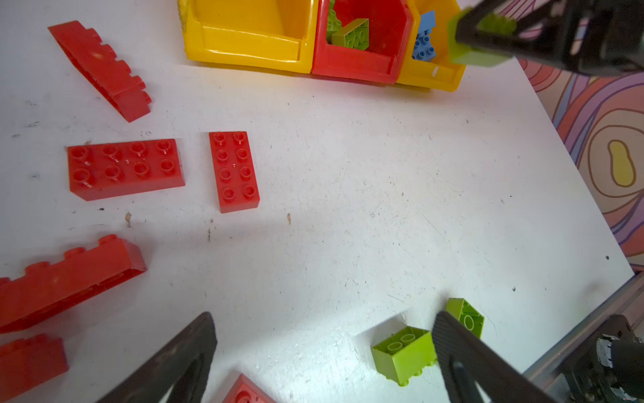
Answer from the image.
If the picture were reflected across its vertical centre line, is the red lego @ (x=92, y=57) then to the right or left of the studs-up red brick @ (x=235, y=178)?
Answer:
right
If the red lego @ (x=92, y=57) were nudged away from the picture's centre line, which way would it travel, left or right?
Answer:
left
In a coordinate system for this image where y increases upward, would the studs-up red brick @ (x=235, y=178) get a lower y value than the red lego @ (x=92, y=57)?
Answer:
yes
